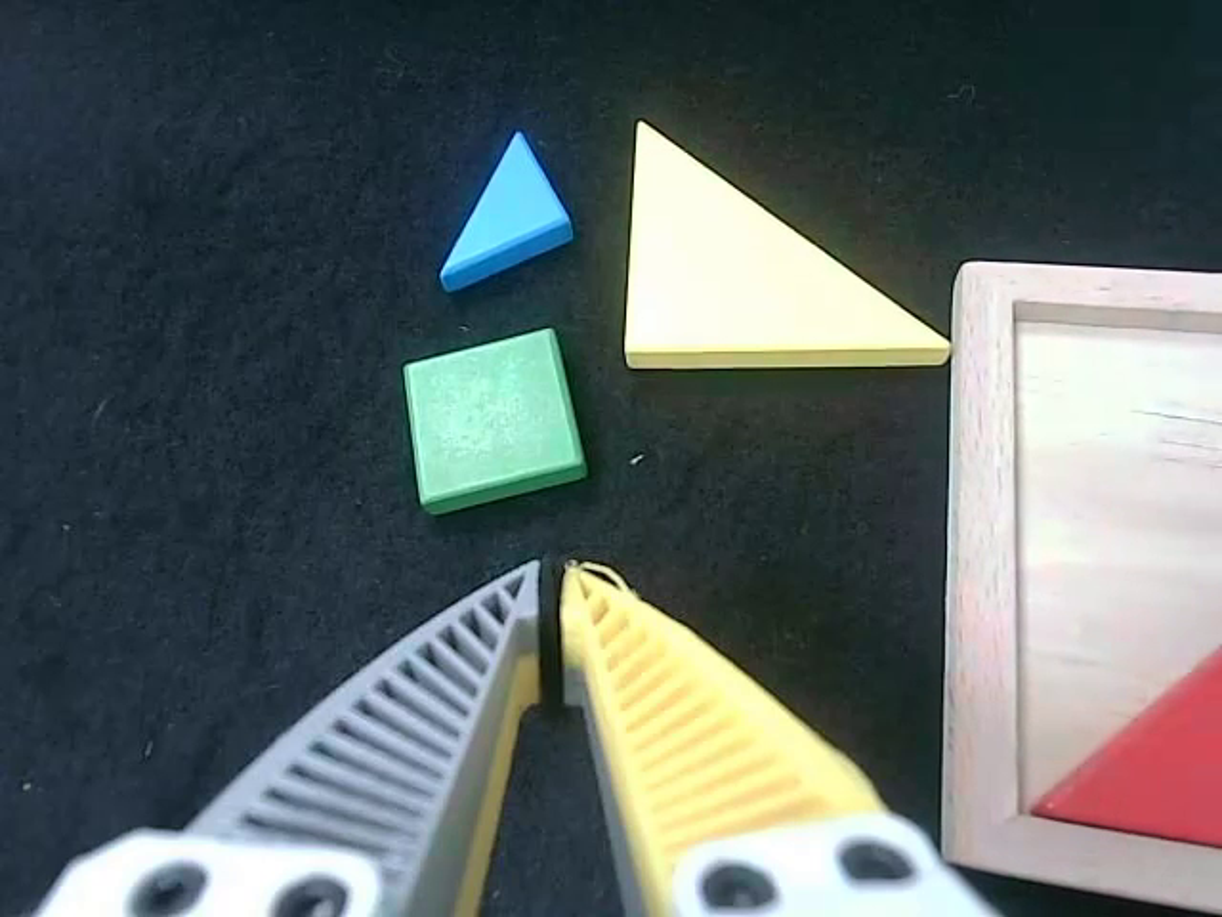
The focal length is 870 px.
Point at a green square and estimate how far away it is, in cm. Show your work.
Position in the image: (495, 417)
Opposite edges: (411, 440), (571, 403)
Size in pixels = sqrt((571 - 411)^2 + (440 - 403)^2) = 164 px
Actual size: about 3.5 cm
Depth = focal length * actual size / size in pixels = 870 * 3.5 / 164 = 18.6 cm
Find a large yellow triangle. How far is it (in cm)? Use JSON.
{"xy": [736, 287], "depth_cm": 19.4}
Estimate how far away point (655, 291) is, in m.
0.20
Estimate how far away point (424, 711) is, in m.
0.10
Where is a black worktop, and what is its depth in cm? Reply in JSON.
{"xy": [193, 193], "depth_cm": 23.4}
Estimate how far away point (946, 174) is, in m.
0.20
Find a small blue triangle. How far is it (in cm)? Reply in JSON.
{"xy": [506, 214], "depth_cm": 20.9}
